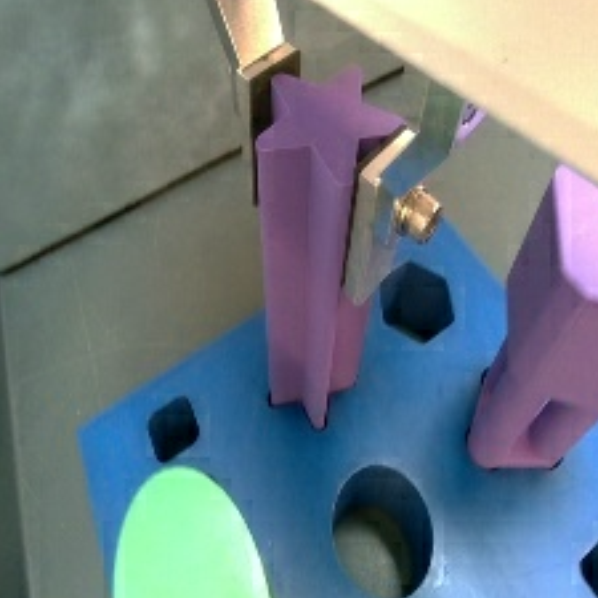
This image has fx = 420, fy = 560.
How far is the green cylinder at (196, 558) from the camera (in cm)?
8.8
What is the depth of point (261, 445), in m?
0.203
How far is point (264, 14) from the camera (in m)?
0.124
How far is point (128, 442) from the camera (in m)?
0.207
